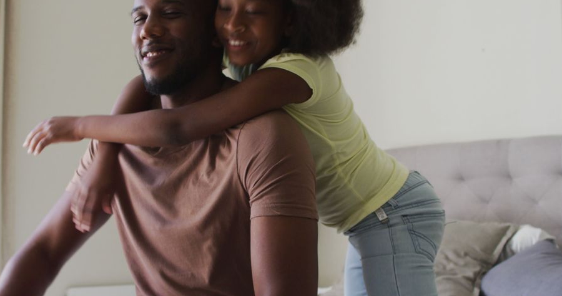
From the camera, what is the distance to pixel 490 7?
3.02 metres

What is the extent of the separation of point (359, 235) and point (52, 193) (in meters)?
2.03

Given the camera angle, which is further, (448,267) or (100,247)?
(100,247)

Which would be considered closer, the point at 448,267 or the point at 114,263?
the point at 448,267

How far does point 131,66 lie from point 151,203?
2.23 meters

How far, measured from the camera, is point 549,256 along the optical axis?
2325 millimetres

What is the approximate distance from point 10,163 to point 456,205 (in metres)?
2.00

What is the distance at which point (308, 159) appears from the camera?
113 cm

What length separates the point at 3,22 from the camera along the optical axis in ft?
9.50

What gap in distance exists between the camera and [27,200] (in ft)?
9.76

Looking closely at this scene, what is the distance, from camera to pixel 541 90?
2.84 metres

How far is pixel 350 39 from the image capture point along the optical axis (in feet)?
4.93

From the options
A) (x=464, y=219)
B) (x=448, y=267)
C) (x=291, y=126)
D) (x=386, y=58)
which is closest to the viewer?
(x=291, y=126)

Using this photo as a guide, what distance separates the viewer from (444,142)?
3.16 meters

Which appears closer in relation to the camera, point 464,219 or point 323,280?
point 464,219

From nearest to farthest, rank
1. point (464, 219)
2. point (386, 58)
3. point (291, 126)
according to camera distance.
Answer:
1. point (291, 126)
2. point (464, 219)
3. point (386, 58)

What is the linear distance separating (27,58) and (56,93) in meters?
0.20

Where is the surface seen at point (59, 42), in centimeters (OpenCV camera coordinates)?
(-104, -50, 309)

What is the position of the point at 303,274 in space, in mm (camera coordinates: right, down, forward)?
(34, 196, 1023)

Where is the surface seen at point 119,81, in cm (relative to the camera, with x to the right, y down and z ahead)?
(-81, -33, 330)

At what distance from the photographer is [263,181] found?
3.59 feet

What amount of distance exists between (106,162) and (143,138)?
0.12 metres

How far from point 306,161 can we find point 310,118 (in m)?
0.23
